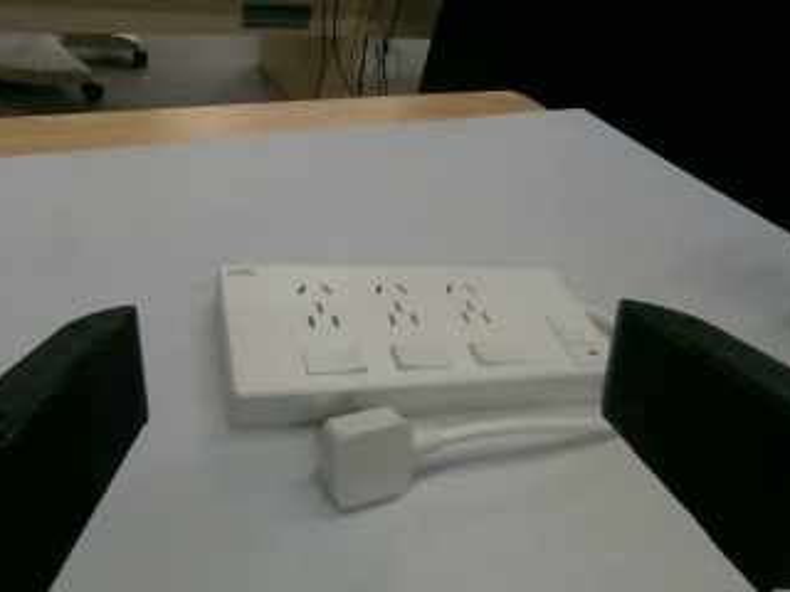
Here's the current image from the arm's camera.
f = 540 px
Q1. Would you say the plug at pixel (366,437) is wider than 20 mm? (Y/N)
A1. Y

